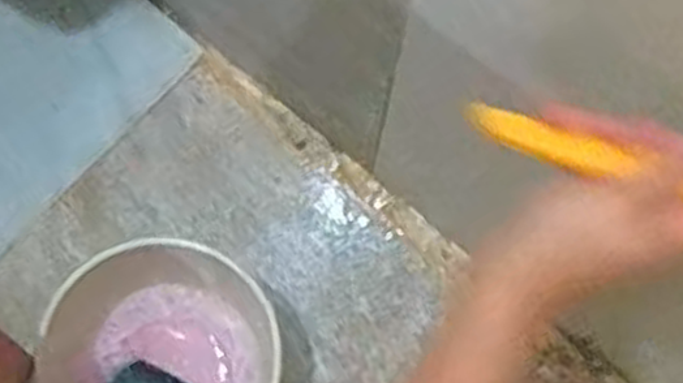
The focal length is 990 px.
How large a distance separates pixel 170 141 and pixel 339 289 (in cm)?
19.6

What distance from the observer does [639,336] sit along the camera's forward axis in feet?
2.611

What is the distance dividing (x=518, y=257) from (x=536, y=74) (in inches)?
5.33

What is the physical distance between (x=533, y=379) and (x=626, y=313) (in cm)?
9.0

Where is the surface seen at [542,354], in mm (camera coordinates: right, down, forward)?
(163, 133, 807)

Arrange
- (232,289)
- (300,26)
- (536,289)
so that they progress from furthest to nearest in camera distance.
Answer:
(232,289) → (300,26) → (536,289)

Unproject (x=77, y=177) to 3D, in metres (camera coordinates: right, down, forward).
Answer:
(-0.225, -0.012, 0.835)

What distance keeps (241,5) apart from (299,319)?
0.257 meters

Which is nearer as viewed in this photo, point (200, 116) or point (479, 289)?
point (479, 289)

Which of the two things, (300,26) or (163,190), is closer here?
(300,26)

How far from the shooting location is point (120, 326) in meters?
0.777

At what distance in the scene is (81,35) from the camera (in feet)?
2.867

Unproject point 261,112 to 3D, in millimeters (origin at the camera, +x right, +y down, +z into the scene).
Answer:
(-70, -69, 868)

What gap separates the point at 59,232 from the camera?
816 millimetres

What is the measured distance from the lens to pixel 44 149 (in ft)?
2.757

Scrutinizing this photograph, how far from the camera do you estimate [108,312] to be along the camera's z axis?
77.4cm

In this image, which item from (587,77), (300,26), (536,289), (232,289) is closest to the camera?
(536,289)

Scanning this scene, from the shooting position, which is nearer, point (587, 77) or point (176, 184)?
point (587, 77)

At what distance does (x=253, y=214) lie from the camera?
2.753ft

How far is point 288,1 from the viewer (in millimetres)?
710

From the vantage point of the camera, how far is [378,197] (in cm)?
84.5

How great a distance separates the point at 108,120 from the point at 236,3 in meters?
0.164

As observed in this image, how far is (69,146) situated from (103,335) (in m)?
0.174
